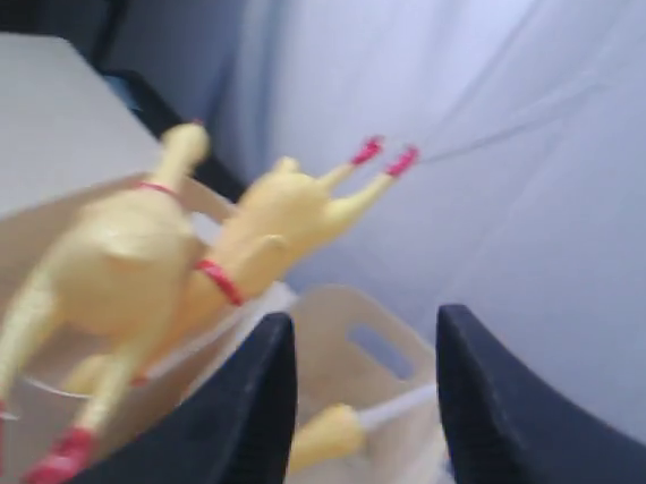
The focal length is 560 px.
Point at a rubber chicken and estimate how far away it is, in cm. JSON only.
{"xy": [109, 280], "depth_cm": 34.9}
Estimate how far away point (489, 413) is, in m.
0.08
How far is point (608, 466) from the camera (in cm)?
6.2
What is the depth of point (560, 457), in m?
0.07
